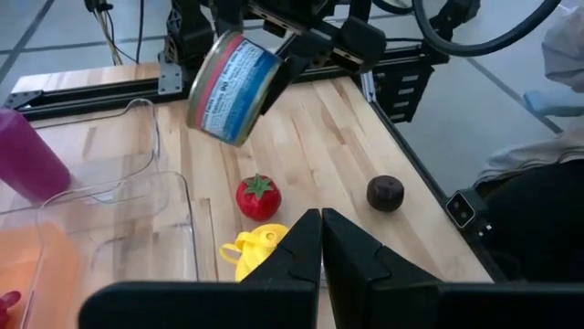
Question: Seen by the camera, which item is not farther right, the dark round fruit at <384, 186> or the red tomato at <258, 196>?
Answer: The red tomato.

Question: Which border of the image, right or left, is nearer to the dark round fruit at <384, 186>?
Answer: Right.

